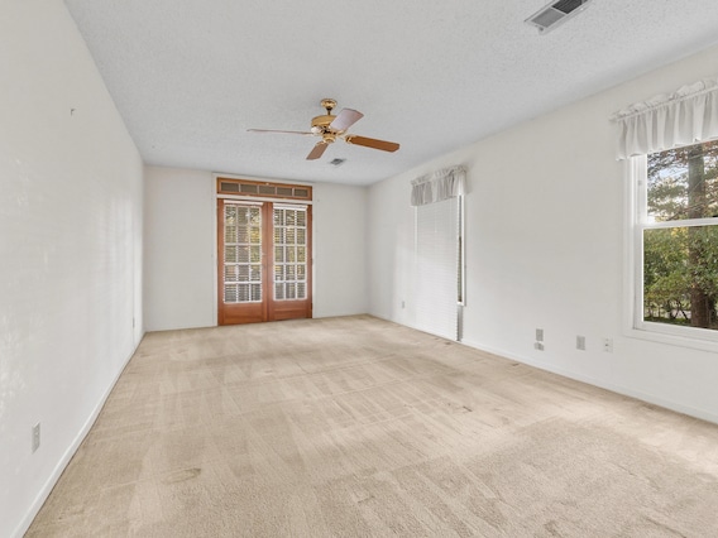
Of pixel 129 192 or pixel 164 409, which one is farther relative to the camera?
pixel 129 192

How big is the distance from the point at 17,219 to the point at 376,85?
252 centimetres

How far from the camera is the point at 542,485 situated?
70.5 inches

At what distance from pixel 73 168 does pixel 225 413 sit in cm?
191

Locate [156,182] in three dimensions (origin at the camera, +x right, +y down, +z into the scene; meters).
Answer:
(-3.21, -1.37, 5.83)

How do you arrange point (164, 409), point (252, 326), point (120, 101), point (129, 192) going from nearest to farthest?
point (164, 409)
point (120, 101)
point (129, 192)
point (252, 326)

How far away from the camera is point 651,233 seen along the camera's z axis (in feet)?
9.34

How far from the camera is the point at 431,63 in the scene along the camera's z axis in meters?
2.67

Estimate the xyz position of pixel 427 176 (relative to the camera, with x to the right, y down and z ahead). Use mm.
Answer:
(1039, -1387, 5314)

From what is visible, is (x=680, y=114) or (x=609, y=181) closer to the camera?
(x=680, y=114)

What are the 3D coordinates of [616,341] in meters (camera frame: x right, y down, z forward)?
(2.22, 0.63, 3.00)

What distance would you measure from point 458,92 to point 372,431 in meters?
2.86

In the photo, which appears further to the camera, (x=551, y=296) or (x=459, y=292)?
(x=459, y=292)

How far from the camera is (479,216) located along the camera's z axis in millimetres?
4461

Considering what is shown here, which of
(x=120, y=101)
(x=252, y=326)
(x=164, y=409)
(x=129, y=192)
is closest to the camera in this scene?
(x=164, y=409)

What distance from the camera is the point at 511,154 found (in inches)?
158

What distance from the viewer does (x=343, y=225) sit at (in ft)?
23.5

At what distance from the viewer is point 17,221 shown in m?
1.57

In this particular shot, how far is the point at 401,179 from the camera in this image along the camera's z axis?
6155 millimetres

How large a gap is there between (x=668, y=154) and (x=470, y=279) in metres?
2.34

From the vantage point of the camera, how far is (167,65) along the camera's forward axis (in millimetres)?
2746

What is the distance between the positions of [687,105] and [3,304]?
4.13 metres

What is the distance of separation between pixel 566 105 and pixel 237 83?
120 inches
